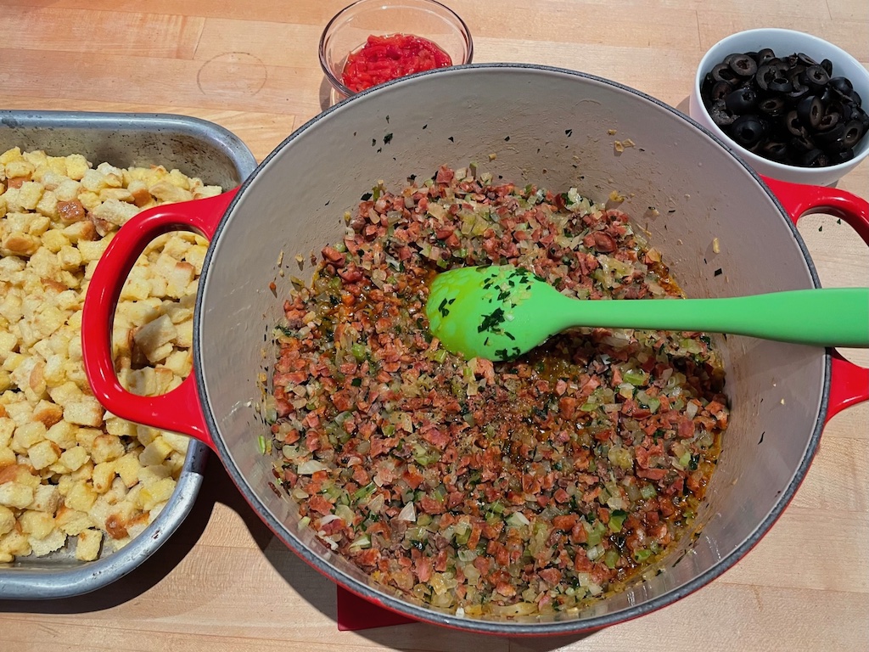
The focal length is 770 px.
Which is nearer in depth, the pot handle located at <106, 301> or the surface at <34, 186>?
the pot handle located at <106, 301>
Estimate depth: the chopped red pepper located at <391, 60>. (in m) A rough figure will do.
0.52m
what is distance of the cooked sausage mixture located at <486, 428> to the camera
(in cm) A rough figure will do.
41cm
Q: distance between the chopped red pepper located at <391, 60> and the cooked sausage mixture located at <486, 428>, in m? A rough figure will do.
0.27m
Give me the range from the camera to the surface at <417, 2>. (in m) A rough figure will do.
0.56m
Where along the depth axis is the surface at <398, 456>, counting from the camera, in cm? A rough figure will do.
39cm
